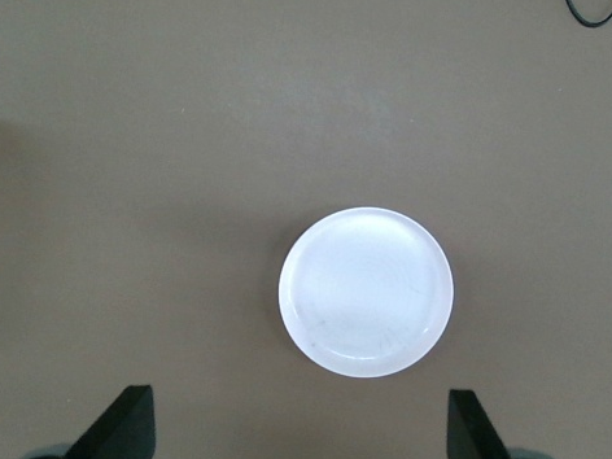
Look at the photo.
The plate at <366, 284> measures 7.3 inches across.
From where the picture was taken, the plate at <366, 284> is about 21.3 inches away.
